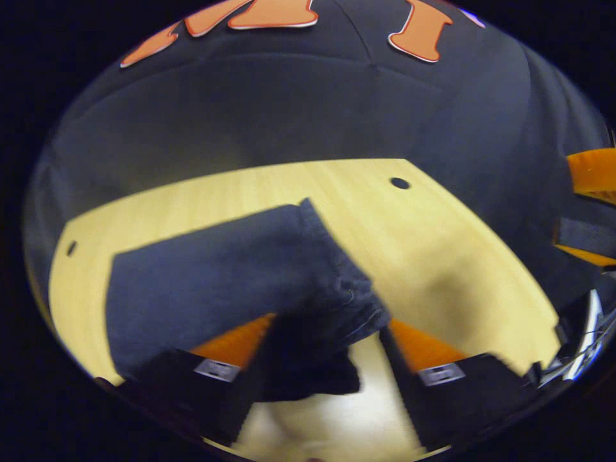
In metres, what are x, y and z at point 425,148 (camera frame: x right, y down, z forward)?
(0.328, -0.275, 0.476)

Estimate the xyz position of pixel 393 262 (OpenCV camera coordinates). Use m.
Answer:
(0.129, 0.054, 0.288)

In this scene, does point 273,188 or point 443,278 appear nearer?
point 443,278

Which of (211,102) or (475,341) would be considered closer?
(475,341)

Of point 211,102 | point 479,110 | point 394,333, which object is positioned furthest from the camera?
point 479,110

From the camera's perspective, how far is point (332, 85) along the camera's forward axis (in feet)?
0.879

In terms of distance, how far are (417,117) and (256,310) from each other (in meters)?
0.539

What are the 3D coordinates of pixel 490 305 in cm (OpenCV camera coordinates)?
(30.0, 14.2, 21.9)

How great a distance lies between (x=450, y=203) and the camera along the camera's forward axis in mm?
421

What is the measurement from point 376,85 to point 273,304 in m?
0.444

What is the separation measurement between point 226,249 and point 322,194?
0.224 metres

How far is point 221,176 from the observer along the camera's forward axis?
0.432 metres

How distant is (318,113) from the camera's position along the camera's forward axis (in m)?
0.317

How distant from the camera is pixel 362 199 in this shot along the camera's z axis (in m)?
0.399

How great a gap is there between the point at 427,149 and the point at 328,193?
1.185 ft

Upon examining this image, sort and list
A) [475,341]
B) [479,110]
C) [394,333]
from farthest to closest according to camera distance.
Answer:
1. [479,110]
2. [475,341]
3. [394,333]

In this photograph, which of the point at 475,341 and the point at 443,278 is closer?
the point at 475,341

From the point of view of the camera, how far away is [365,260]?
0.288 m

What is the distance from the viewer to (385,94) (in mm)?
298

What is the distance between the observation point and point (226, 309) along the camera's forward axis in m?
0.212

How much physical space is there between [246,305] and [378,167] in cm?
47.2

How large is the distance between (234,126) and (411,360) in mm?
399

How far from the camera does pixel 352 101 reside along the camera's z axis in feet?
1.005
